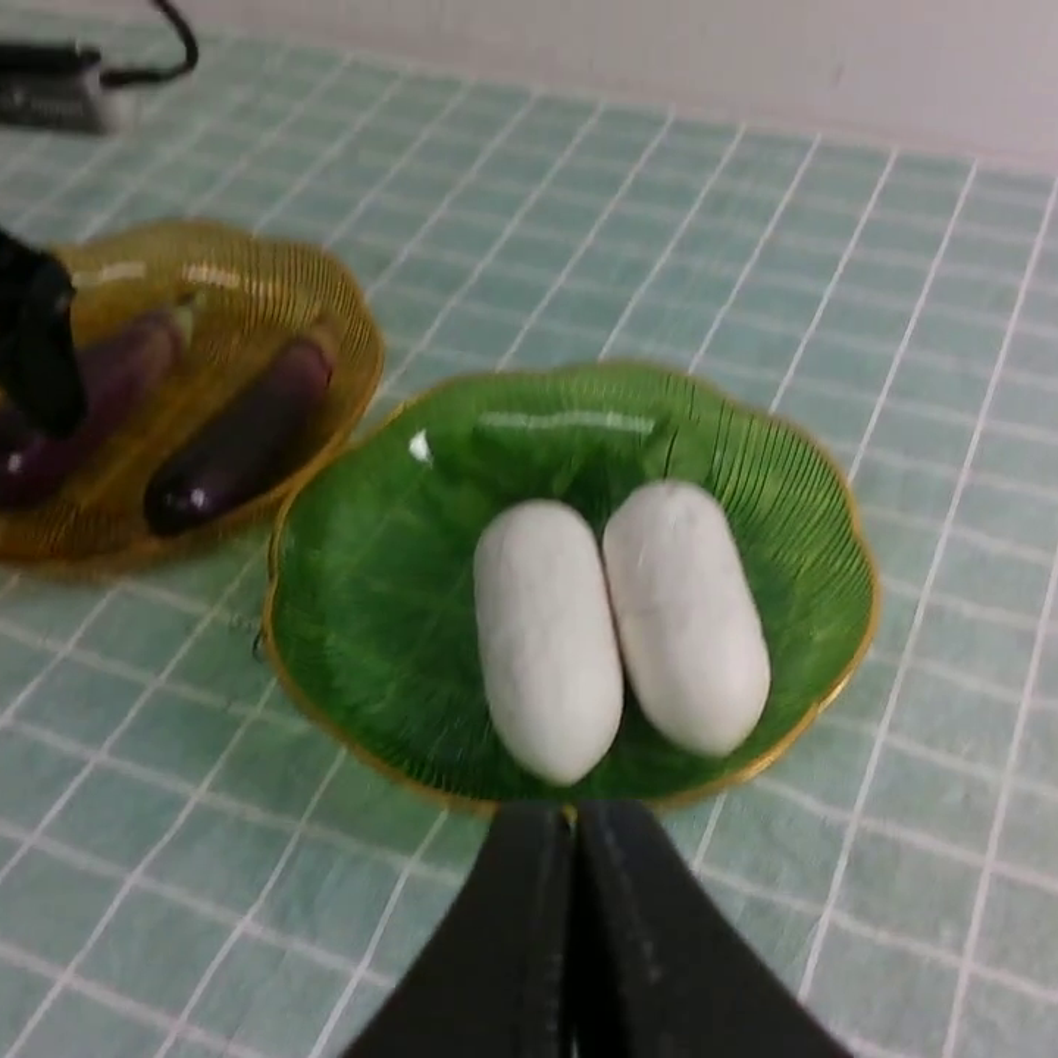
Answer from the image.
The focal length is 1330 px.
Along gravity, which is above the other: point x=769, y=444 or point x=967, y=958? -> point x=769, y=444
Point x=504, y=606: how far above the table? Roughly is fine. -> roughly 5 cm
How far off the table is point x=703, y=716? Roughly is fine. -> roughly 3 cm
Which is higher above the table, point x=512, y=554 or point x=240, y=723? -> point x=512, y=554
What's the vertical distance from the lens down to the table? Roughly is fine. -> roughly 43 cm
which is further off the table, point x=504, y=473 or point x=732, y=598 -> point x=732, y=598
